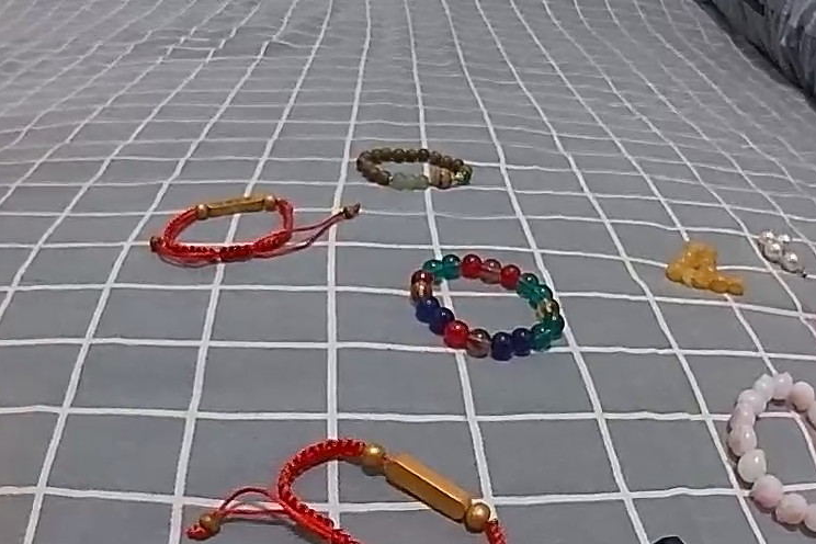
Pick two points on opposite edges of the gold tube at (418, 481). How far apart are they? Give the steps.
Actual span ~ 3.1 cm
Opposite edges: (383, 461), (467, 510)
Apparent span = sqrt((467 - 383)**2 + (510 - 461)**2) = 97 px
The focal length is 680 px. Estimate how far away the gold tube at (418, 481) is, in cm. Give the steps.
Distance = focal length * actual span / apparent span = 680 * 3.1 / 97 = 21.7 cm
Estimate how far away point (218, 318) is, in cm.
27.2
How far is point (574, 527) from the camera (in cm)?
20.5
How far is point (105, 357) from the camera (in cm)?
25.4
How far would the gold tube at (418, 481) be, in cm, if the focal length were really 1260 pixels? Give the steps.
Distance = focal length * actual span / apparent span = 1260 * 3.1 / 97 = 40.3 cm
